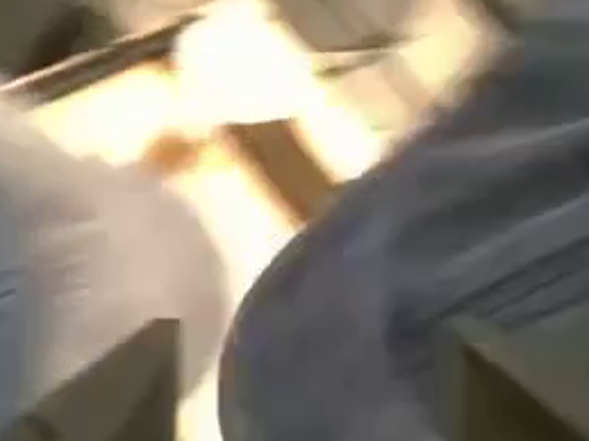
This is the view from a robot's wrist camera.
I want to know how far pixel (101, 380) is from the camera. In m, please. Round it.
The depth is 0.08 m.
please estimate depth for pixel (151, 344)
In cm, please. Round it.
Maybe 9 cm.
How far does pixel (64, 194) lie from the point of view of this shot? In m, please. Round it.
It's about 0.29 m away.
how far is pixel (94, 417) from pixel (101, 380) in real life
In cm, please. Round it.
Approximately 1 cm.
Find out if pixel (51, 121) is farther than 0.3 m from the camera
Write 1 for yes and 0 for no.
1
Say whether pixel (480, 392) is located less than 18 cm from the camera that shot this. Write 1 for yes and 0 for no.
1
